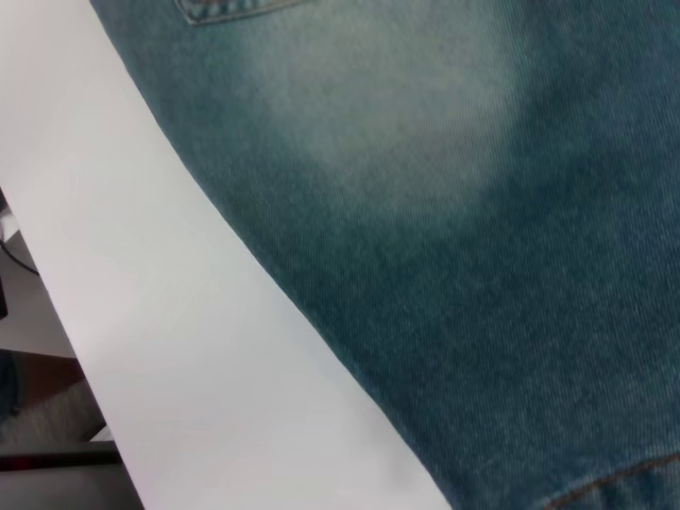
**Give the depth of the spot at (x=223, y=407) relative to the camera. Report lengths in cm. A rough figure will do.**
Roughly 25 cm from the viewpoint.

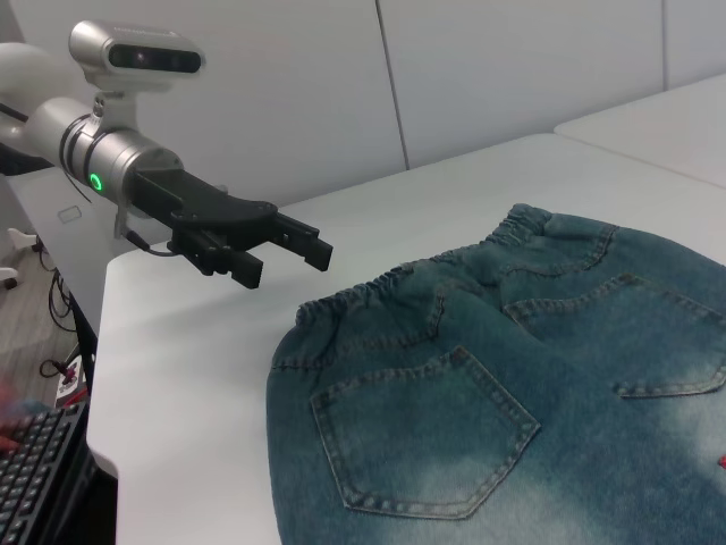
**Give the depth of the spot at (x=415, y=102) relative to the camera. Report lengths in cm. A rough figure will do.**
Roughly 88 cm from the viewpoint.

